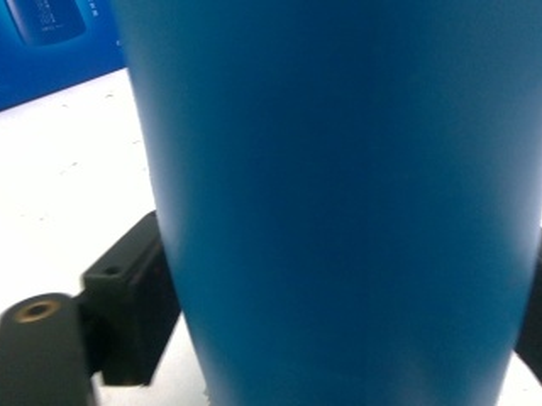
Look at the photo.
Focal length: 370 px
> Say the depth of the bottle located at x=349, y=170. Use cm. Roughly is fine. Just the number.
4
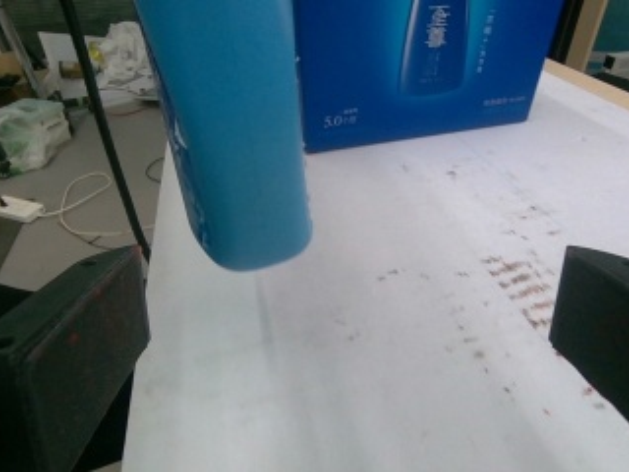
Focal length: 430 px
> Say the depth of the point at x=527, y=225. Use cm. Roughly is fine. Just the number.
33
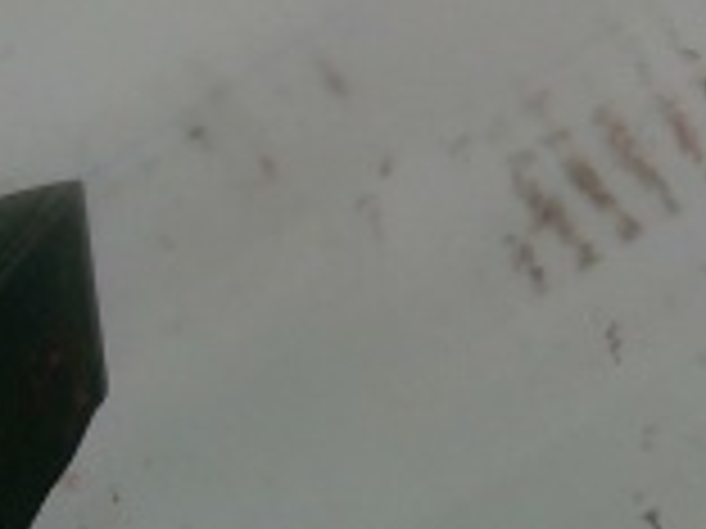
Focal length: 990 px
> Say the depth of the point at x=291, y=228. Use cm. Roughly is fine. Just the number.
21
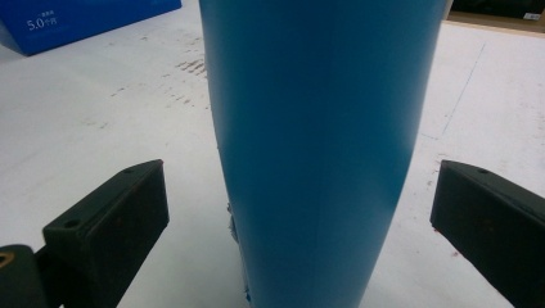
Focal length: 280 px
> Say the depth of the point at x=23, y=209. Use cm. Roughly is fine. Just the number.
21
